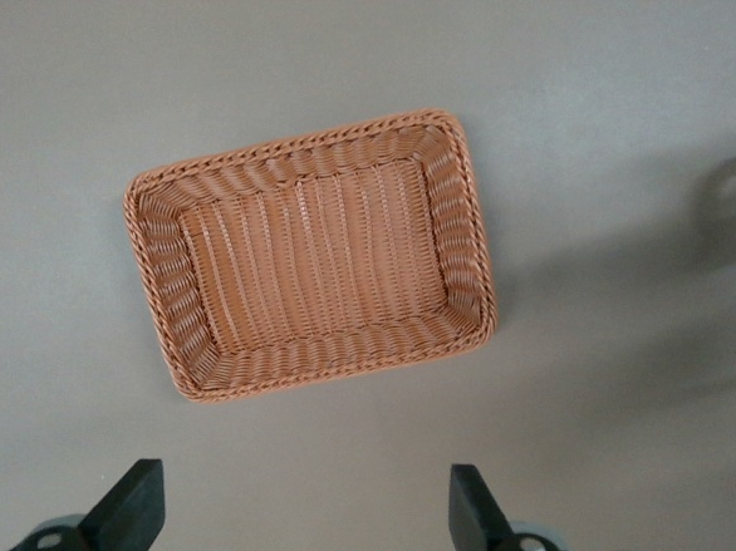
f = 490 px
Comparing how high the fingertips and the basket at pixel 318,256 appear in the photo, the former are lower.
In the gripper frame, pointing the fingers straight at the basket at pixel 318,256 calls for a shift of 1.2 centimetres left and 8.4 centimetres up.
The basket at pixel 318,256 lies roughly 40.1 centimetres from the fingertips.
